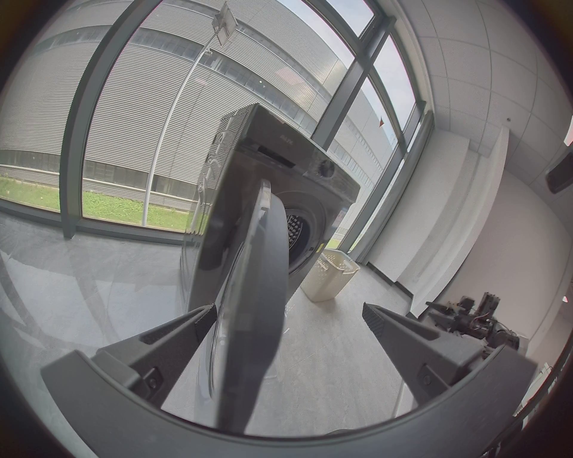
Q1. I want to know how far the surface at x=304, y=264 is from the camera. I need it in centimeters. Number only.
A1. 75.8

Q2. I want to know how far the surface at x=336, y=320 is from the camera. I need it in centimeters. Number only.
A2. 100.9

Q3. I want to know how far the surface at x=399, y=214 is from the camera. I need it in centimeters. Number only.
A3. 208.5

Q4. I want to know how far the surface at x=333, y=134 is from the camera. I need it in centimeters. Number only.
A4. 103.3

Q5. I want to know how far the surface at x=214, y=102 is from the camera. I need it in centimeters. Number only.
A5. 67.5

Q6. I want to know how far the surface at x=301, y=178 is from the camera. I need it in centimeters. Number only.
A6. 45.5

